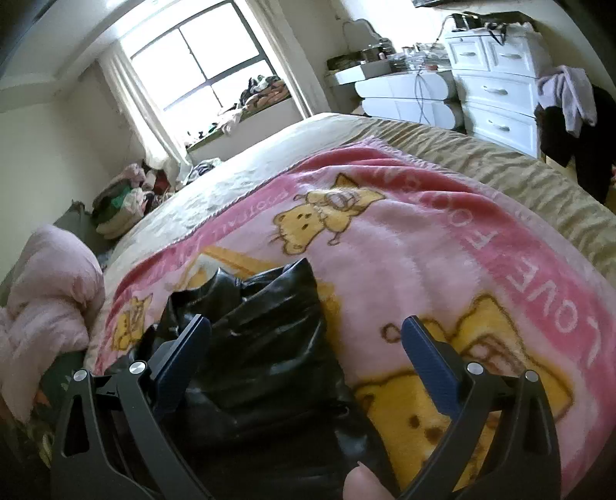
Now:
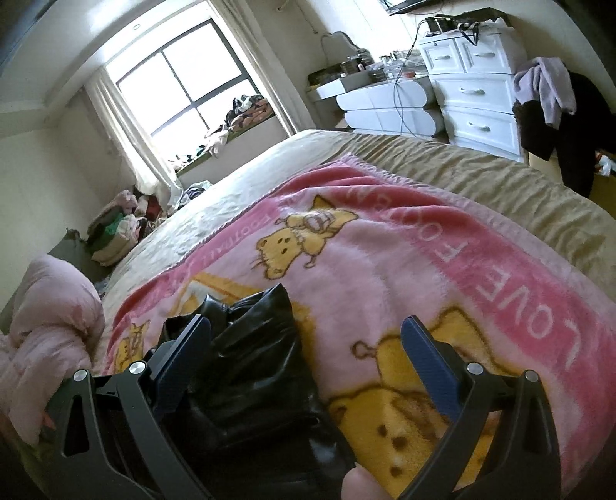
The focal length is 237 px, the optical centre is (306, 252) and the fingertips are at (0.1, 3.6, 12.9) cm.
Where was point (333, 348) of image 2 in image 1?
[361, 330]
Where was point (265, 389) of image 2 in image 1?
[285, 373]
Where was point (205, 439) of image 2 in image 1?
[212, 429]
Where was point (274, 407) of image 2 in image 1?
[295, 394]
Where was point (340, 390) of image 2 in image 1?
[368, 377]
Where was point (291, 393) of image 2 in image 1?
[315, 378]
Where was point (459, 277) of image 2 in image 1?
[491, 265]
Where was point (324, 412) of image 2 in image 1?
[352, 400]
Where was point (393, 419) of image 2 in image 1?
[426, 409]
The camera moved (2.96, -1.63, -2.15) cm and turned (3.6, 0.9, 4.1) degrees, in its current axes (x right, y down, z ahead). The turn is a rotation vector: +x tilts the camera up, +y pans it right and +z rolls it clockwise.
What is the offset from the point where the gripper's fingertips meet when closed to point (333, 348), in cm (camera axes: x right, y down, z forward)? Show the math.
Match in image 1: (361, 330)
Lens distortion: too large to triangulate
Depth by eye ≈ 25.3 cm
Right of the camera ≈ 3.1 cm
Down from the camera ≈ 10.9 cm
From the fingertips = (right, down, depth) - fingertips = (3.1, 10.9, 25.3) - (0.1, 3.6, 12.9) = (3.0, 7.3, 12.4) cm
Would the fingertips close on that exact spot? no
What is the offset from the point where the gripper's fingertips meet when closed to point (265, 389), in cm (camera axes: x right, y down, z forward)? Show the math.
Match in image 1: (285, 373)
Lens distortion: too large to triangulate
Depth by eye ≈ 23.0 cm
Right of the camera ≈ -4.5 cm
Down from the camera ≈ 15.2 cm
From the fingertips = (right, down, depth) - fingertips = (-4.5, 15.2, 23.0) - (0.1, 3.6, 12.9) = (-4.6, 11.6, 10.1) cm
Would the fingertips close on that exact spot? no
